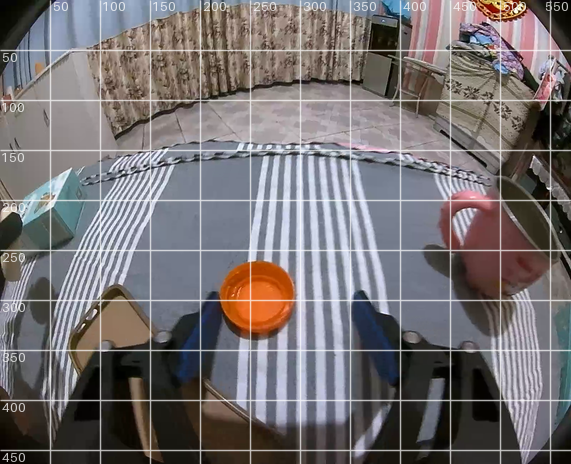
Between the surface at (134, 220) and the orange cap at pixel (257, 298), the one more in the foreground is the orange cap at pixel (257, 298).
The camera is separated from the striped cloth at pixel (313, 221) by 15.7cm.
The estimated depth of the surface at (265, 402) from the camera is 8.7cm.
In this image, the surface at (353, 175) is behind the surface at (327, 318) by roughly 7.1cm.
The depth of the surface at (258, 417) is 8.1cm.
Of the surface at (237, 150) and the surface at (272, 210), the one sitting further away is the surface at (237, 150).
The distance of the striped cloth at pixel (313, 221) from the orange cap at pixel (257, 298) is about 7.0cm.
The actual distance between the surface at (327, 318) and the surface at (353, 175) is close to 12.8cm.
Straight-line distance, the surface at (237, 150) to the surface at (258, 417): 22.0cm.
